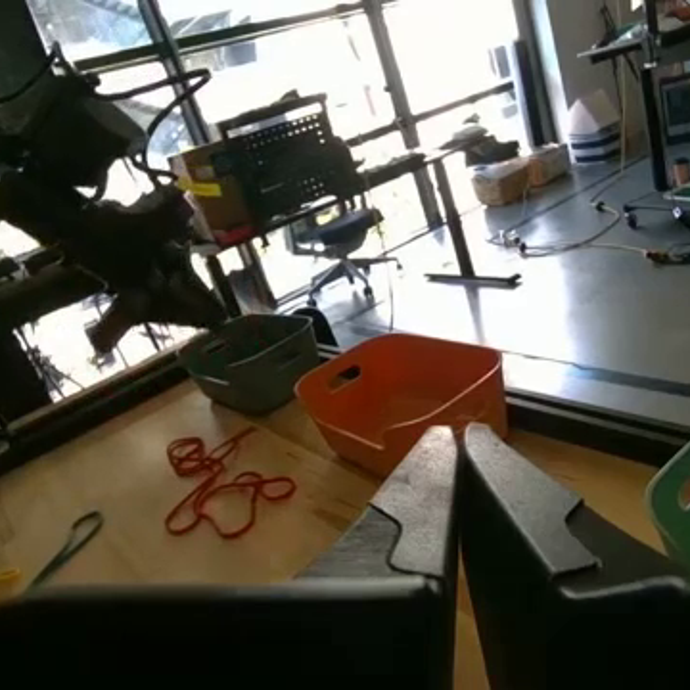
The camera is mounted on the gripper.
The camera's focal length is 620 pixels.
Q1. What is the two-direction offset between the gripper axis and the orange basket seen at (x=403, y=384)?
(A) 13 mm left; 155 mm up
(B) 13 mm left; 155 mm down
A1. (B)

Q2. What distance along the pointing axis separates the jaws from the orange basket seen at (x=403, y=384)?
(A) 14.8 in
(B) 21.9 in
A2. (A)

